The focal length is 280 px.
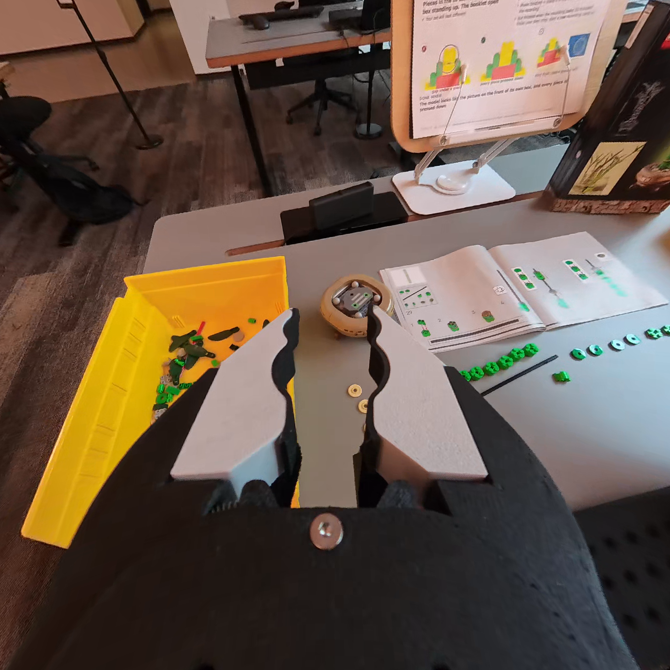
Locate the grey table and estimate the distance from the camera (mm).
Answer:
(543, 435), 327 mm

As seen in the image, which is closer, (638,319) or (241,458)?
(241,458)

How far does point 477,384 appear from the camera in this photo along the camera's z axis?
366 mm

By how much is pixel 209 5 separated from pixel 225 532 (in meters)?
4.758

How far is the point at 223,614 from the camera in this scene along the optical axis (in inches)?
1.62

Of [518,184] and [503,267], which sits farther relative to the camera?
[518,184]

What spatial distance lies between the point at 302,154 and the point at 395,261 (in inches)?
87.64

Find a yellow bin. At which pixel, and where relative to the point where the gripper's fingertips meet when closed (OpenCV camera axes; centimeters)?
(203, 290), offset (-18.6, -4.9, 24.4)

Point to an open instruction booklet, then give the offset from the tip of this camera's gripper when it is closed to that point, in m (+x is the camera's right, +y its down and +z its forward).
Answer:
[507,290], offset (0.263, -0.054, 0.274)

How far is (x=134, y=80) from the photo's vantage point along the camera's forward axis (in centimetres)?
361.8

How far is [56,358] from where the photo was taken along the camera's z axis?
130.5cm

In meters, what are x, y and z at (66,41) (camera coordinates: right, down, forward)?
(-4.391, -4.796, 4.596)

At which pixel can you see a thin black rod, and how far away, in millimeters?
[518, 375], 367 millimeters

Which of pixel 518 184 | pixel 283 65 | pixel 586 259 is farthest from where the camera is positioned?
pixel 283 65

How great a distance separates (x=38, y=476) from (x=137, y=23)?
754.7 cm

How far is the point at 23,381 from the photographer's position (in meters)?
1.249

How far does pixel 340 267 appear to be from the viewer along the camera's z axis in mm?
501

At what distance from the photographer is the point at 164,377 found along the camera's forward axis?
39.2cm

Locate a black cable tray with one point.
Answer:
[344, 210]

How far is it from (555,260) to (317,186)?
1817 mm

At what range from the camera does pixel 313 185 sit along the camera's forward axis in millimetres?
1980

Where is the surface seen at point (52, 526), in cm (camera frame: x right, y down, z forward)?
(-23.6, 16.0, 23.5)
